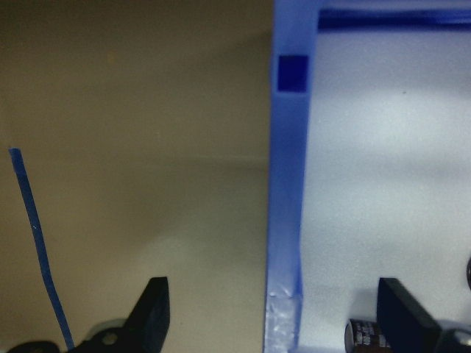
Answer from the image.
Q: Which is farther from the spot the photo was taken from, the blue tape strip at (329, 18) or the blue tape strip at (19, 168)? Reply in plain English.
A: Of the blue tape strip at (329, 18) and the blue tape strip at (19, 168), the one with the larger depth is the blue tape strip at (19, 168).
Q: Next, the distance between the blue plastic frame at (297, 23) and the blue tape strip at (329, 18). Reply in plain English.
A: The blue tape strip at (329, 18) lies at a distance from the blue plastic frame at (297, 23) of about 12.7 cm.
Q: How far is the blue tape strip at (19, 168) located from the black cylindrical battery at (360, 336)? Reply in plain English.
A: The estimated distance from the black cylindrical battery at (360, 336) to the blue tape strip at (19, 168) is 29.8 cm.
